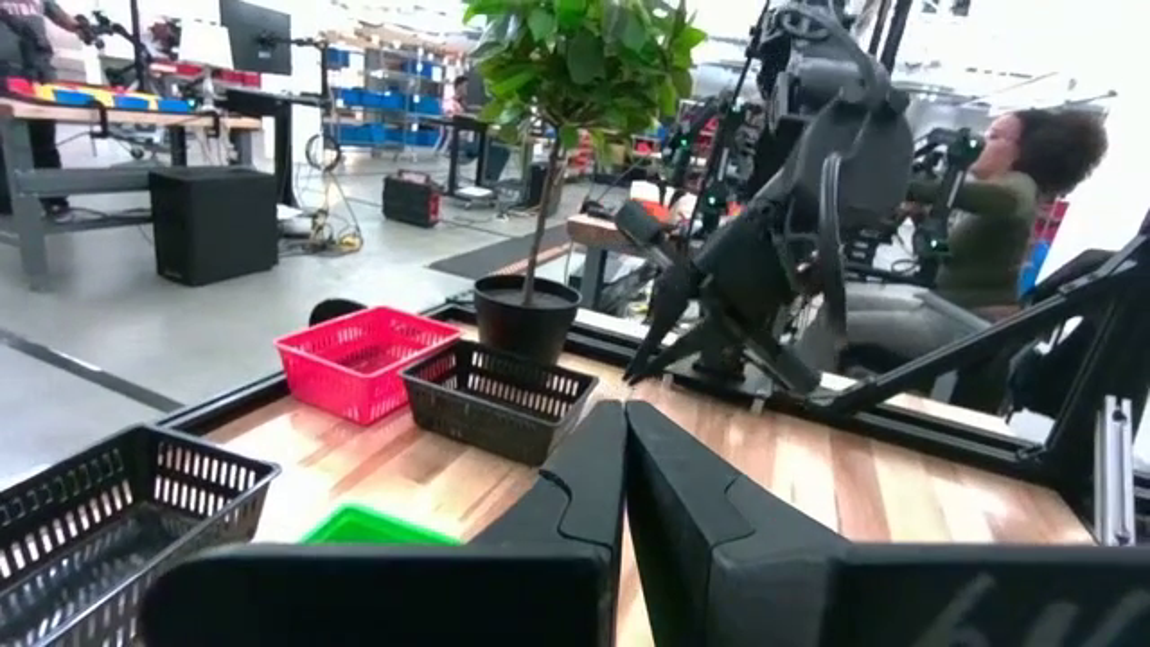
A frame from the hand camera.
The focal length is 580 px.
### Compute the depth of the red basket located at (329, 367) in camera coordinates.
about 51.6cm

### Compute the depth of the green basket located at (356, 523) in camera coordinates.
about 32.6cm

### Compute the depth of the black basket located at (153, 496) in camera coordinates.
about 39.6cm

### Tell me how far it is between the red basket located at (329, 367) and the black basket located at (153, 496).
about 16.1cm

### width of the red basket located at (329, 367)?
about 16.8cm

